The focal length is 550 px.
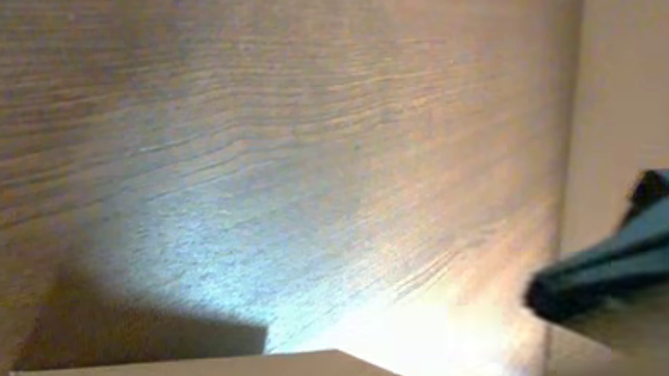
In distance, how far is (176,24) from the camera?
0.826ft

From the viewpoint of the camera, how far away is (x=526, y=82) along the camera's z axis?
696 mm

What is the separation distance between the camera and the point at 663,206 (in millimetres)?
241

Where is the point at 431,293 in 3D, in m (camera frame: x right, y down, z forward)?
(0.091, 0.101, 0.531)

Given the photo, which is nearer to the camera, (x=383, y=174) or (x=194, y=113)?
(x=194, y=113)

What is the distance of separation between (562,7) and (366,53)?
0.513 meters

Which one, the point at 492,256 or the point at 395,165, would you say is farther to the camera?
the point at 492,256

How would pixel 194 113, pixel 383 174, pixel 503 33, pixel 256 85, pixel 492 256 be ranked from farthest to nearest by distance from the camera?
1. pixel 492 256
2. pixel 503 33
3. pixel 383 174
4. pixel 256 85
5. pixel 194 113

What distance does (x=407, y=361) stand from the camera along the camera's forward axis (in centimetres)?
50.5

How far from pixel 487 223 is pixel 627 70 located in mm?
436

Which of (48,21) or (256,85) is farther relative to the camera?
(256,85)

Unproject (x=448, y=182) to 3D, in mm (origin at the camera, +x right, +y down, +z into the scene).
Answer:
(106, -4, 534)

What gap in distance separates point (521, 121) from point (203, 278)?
52.5 centimetres

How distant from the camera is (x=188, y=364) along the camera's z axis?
10.07 inches

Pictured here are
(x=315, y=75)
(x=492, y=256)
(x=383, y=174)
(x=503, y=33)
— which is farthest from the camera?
(x=492, y=256)

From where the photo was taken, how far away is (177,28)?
253mm

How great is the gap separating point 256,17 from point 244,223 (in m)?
0.109

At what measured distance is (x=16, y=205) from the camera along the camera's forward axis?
0.646 ft

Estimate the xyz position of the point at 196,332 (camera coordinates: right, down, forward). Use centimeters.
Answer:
(-7.2, 7.6, 28.0)

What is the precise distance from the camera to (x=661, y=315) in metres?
0.220

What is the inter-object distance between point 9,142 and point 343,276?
0.250 meters

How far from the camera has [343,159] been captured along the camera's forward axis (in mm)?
378

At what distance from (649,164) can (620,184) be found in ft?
0.165
